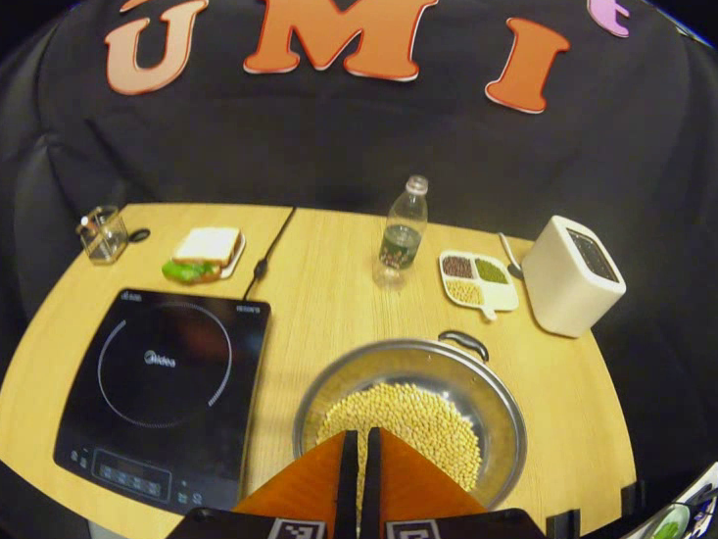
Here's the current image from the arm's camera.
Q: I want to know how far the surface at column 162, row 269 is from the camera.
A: About 396mm.
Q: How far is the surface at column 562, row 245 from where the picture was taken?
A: About 403mm.
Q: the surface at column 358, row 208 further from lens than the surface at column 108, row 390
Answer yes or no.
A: Yes.
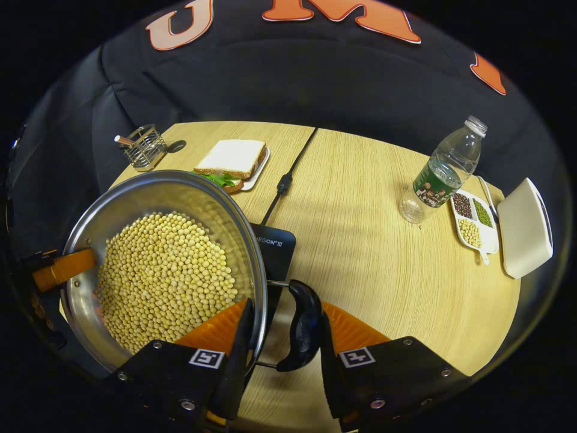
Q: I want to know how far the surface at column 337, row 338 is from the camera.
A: About 84mm.
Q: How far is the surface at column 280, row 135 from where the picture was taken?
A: About 468mm.
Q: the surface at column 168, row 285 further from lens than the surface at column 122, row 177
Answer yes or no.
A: No.
